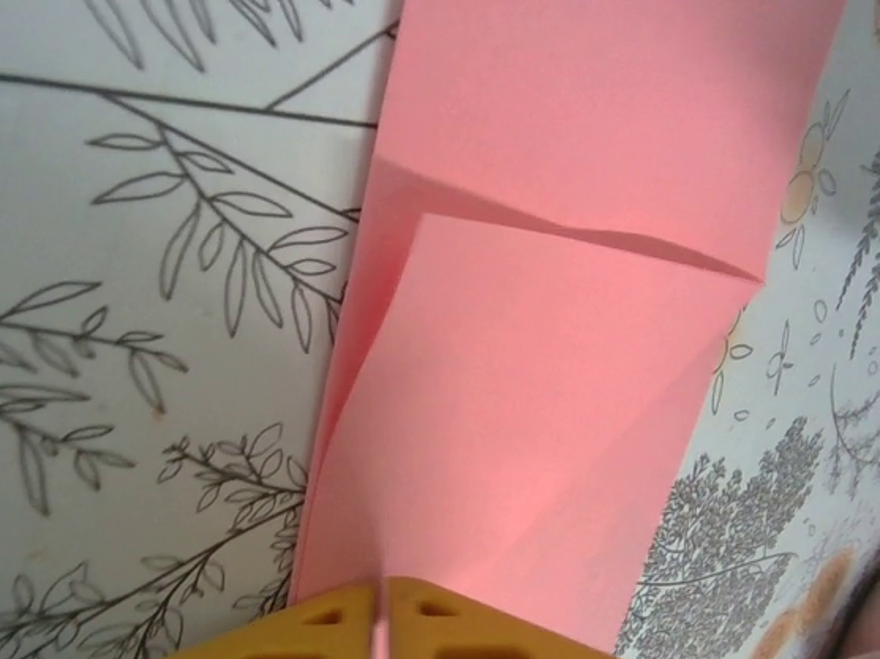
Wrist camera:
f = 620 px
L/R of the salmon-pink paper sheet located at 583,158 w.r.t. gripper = right
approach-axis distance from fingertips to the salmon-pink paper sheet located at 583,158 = 2.4 centimeters
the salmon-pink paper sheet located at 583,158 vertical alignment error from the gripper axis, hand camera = 6.2 centimeters up
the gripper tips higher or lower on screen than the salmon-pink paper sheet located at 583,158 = lower
